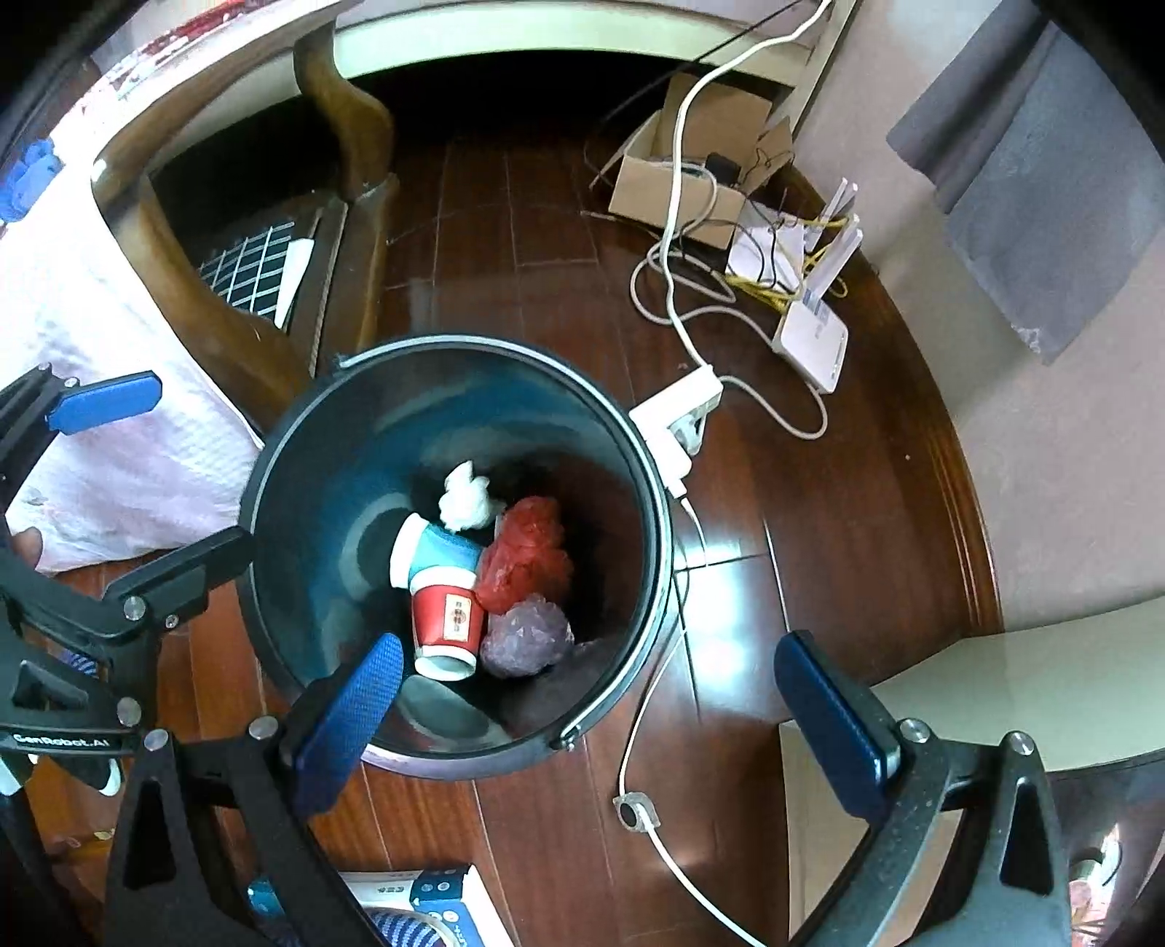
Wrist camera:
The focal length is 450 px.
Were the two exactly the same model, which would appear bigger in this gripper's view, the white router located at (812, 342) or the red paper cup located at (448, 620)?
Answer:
The red paper cup.
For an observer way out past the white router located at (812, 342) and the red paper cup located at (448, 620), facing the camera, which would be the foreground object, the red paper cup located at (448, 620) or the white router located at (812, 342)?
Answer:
The white router.
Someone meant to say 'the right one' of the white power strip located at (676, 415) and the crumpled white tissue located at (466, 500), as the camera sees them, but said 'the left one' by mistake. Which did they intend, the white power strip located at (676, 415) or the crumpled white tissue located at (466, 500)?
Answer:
The white power strip.
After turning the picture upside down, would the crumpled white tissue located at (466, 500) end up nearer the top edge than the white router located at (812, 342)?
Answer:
Yes.
